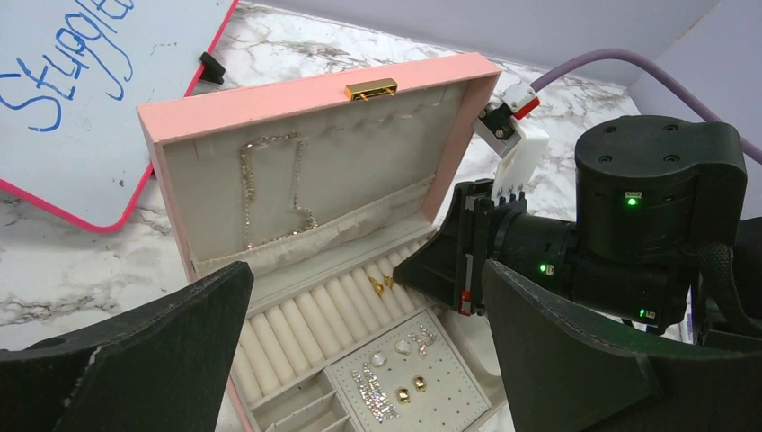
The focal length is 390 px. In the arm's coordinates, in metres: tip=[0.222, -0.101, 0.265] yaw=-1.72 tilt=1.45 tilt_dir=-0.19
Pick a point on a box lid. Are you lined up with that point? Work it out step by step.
Box lid: pixel (292, 164)
Going straight down, the gripper lands at: (297, 371)
Error right in the picture ≈ -0.031 m
Error up in the picture ≈ 0.098 m
Picture right, in the arm's axes = (cos(yaw), sin(yaw)) = (cos(-1.72), sin(-1.72)) = (-0.149, -0.989)
Picture up, in the arm's axes = (-sin(yaw), cos(yaw)) = (0.989, -0.149)
Move = error right × picture right + error up × picture up = -0.031 × (-0.149, -0.989) + 0.098 × (0.989, -0.149) = (0.102, 0.016) m
Target = tip + move = (0.222, -0.101) + (0.102, 0.016) = (0.324, -0.085) m
Distance to move = √(0.102² + 0.016²) = 0.103 m
Lined up (within 0.02 m)? 0.103 ≥ 0.02, so no
